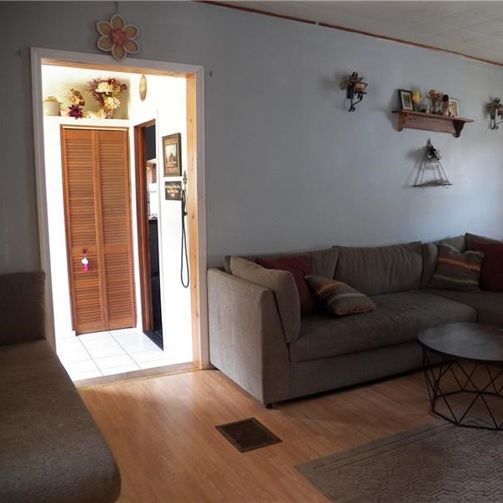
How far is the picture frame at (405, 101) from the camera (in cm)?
460.0
